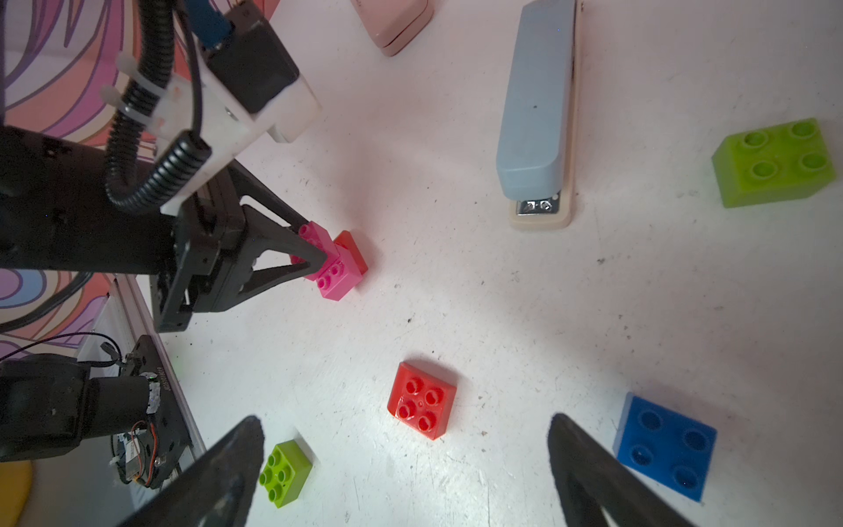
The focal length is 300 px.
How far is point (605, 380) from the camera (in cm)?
17.4
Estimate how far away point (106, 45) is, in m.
0.441
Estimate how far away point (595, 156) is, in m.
0.207
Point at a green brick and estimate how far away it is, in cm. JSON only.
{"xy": [288, 467], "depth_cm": 24.6}
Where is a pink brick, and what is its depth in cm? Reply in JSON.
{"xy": [340, 277], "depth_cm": 25.2}
